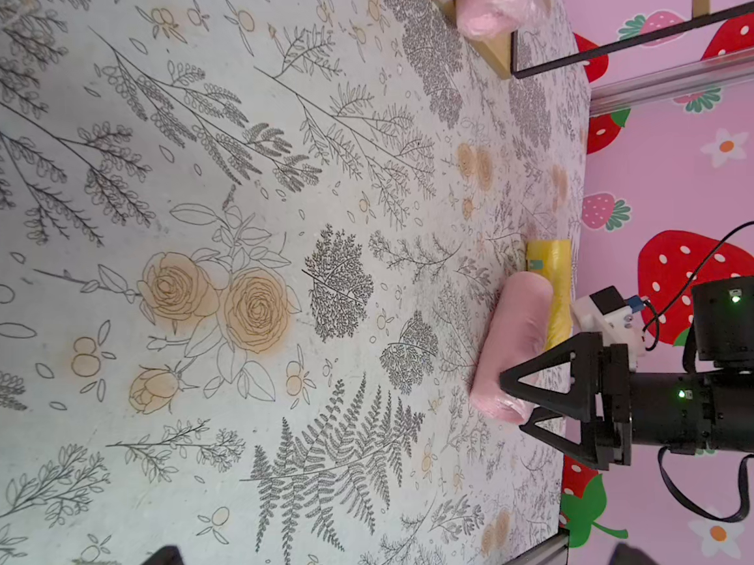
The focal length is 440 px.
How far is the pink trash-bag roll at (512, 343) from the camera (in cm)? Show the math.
True size: about 14.5 cm
Endpoints: (497, 419), (528, 271)
Size in the image = sqrt((528 - 497)^2 + (419 - 271)^2) = 151 px
Distance = focal length * true size / size in the image = 440 * 14.5 / 151 = 42.3 cm
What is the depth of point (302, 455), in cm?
23.7
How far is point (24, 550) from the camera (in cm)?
14.1
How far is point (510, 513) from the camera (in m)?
0.490
